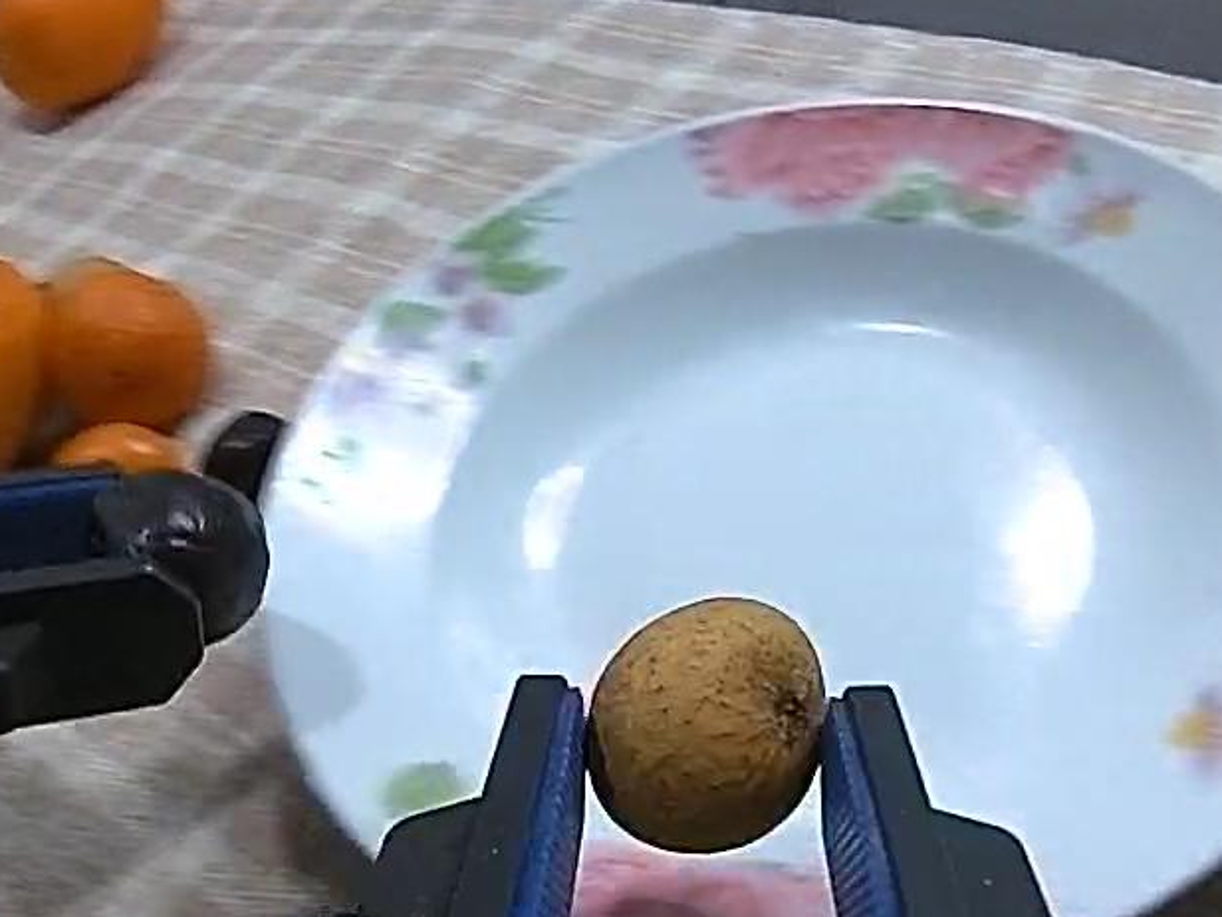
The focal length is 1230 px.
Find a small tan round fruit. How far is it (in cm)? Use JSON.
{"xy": [705, 711], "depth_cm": 12.0}
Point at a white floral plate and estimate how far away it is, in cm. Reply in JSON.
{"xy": [971, 388], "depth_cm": 22.0}
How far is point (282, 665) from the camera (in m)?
0.171
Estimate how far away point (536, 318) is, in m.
0.234
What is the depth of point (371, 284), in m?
0.293
